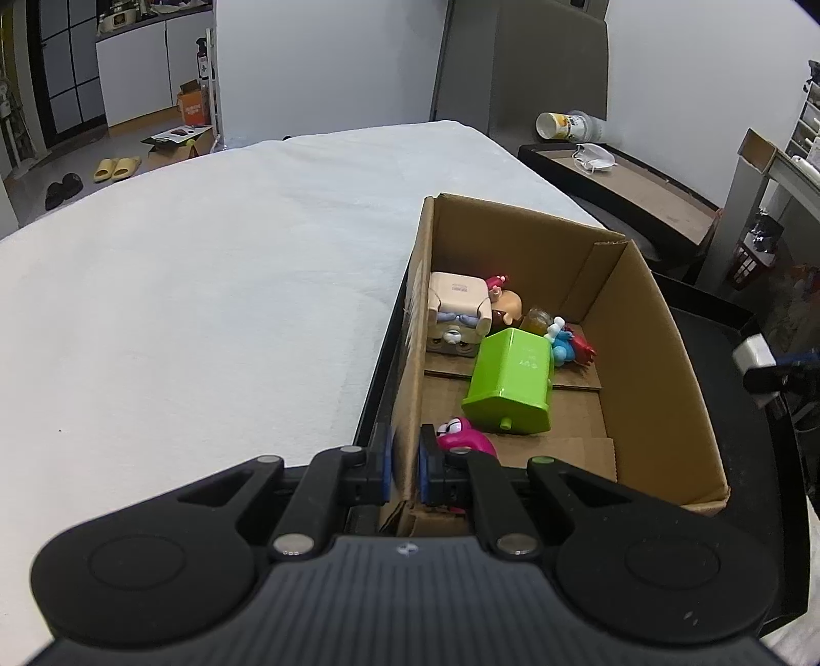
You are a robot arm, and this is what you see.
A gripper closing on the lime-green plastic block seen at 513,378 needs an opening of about 5 cm.
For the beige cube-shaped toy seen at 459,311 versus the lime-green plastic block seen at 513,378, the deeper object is the beige cube-shaped toy.
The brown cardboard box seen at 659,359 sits 19 cm from the camera.
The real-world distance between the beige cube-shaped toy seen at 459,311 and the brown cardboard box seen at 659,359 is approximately 13 cm.
